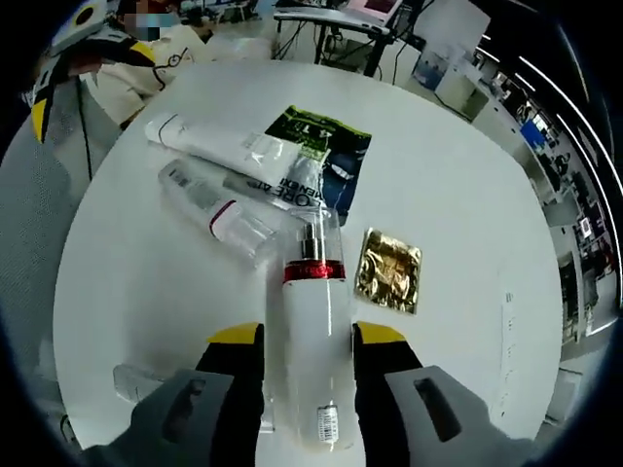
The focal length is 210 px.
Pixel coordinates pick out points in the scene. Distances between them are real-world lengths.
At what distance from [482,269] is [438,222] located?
3.69 inches

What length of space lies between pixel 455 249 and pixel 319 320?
0.614 feet

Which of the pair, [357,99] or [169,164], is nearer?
[169,164]

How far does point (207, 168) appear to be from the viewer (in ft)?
0.598

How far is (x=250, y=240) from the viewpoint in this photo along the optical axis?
0.136 m

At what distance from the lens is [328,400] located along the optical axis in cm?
8.8

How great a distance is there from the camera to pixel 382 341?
8.1 centimetres

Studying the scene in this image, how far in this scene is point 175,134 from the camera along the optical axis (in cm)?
16.5

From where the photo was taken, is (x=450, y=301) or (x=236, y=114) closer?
(x=450, y=301)

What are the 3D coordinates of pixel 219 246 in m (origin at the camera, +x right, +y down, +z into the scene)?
(-0.071, 0.010, 0.154)

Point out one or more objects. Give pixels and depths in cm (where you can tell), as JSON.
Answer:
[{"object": "small bottle", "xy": [141, 384]}, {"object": "gold packet", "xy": [389, 272], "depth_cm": 16.7}, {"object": "white table", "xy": [467, 194], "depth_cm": 24.4}, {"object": "clear tube", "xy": [209, 209]}, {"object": "white pump bottle", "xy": [310, 332], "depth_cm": 10.4}, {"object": "white tube", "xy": [224, 146], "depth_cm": 17.3}]

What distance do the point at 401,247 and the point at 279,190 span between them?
125 millimetres

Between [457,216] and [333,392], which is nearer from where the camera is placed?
[333,392]

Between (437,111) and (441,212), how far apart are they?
0.353 meters

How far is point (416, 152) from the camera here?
25.4 centimetres

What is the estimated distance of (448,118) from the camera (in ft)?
1.202

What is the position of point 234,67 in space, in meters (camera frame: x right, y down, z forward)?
(-0.152, -0.342, 0.299)

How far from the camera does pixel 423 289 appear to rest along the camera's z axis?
0.167 metres
